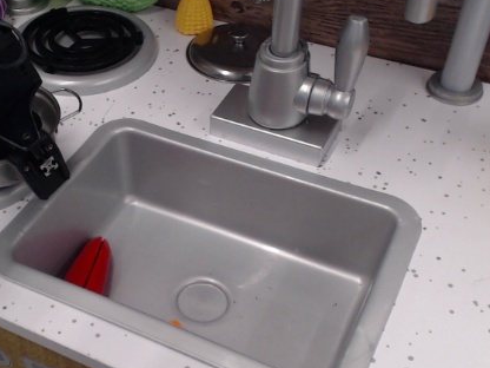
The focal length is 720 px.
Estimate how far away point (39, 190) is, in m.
0.453
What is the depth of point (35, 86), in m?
0.438
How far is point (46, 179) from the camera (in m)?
0.461
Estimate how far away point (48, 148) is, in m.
0.436
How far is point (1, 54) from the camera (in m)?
0.411
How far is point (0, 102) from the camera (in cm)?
42.7
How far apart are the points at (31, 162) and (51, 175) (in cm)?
3.2
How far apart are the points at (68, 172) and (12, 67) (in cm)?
7.8
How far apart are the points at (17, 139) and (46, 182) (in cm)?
5.2
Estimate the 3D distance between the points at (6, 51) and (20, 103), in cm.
3.4
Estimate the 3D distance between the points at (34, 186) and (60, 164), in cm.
2.3
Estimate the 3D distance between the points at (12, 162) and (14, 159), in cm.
0.3
